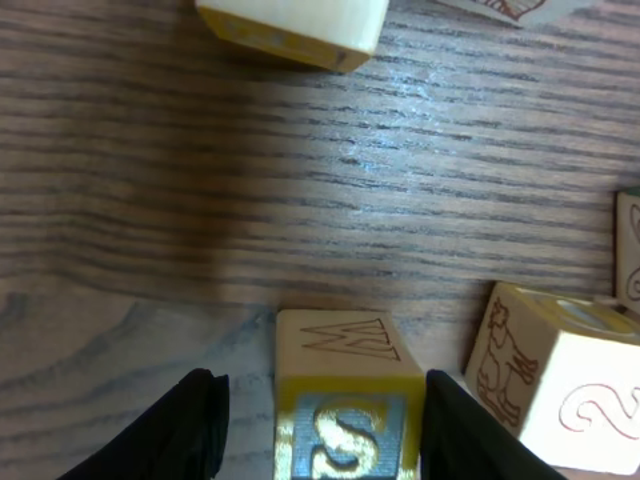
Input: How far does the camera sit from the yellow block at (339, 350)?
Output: Approx. 9.4 cm
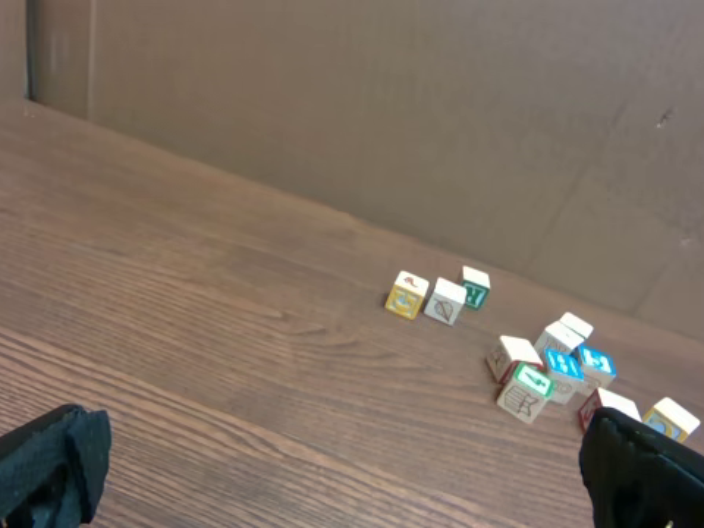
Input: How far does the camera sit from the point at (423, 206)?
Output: Approx. 63.1 cm
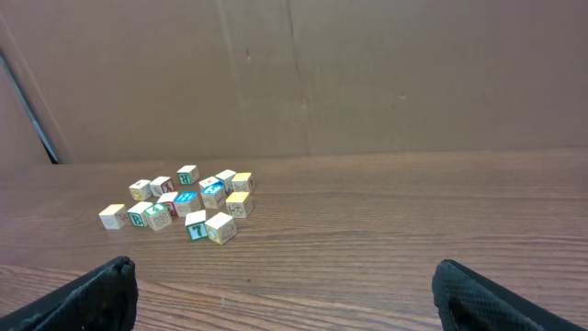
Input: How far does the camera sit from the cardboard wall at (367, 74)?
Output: Approx. 55.2 cm
